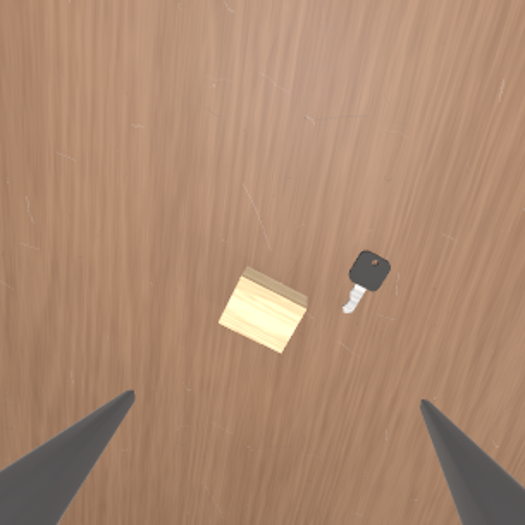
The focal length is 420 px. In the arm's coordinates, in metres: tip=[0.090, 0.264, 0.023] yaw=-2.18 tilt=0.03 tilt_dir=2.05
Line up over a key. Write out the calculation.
Key: at (365, 277)
Where the gripper would land: (293, 304)
Gap right in the image ≈ 0.043 m
Gap up in the image ≈ 0.013 m
Image right, in the arm's axes = (cos(yaw), sin(yaw)) = (cos(-2.18), sin(-2.18)) = (-0.572, -0.820)
Image up, in the arm's axes = (-sin(yaw), cos(yaw)) = (0.820, -0.572)
Move = gap right · image right + gap up · image up = 0.043 · (-0.572, -0.820) + 0.013 · (0.820, -0.572) = (-0.014, -0.043) m
Goal = tip + move = (0.090, 0.264) + (-0.014, -0.043) = (0.076, 0.221) m
Distance to move = √((-0.014)² + (-0.043)²) = 0.045 m
Lined up before moving (within 0.02 m)? 0.045 ≥ 0.02, so no
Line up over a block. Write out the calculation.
Block: at (264, 310)
Where the gripper would land: (293, 304)
Gap right in the image ≈ -0.017 m
Gap up in the image ≈ -0.004 m
Image right, in the arm's axes = (cos(yaw), sin(yaw)) = (cos(-2.18), sin(-2.18)) = (-0.572, -0.820)
Image up, in the arm's axes = (-sin(yaw), cos(yaw)) = (0.820, -0.572)
Move = gap right · image right + gap up · image up = -0.017 · (-0.572, -0.820) + (-0.004) · (0.820, -0.572) = (0.006, 0.016) m
Goal = tip + move = (0.090, 0.264) + (0.006, 0.016) = (0.096, 0.280) m
Distance to move = √(0.006² + 0.016²) = 0.017 m
Lined up before moving (within 0.02 m)? 0.017 < 0.02, so yes
